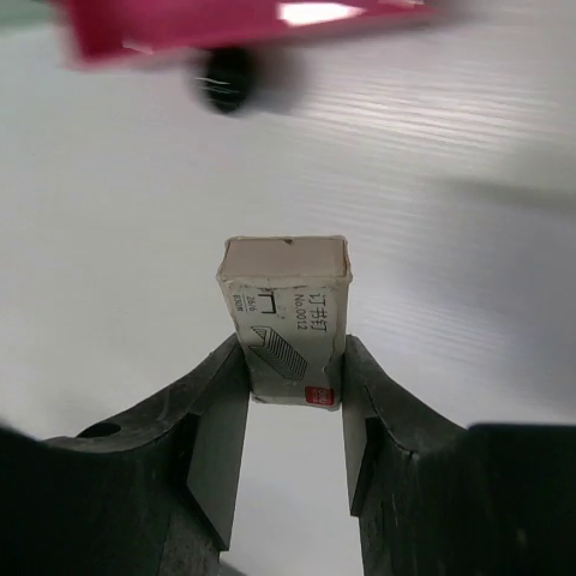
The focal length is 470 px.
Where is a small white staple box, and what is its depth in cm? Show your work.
Location: (283, 285)
Edge pixels: (231, 313), (344, 324)
Apparent size = sqrt((344 - 231)^2 + (324 - 313)^2) = 114 px
True size: about 2.9 cm
Depth = focal length * true size / apparent size = 470 * 2.9 / 114 = 12.0 cm
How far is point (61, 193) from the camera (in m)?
0.323
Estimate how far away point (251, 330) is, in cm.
12.4
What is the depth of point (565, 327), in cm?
19.1
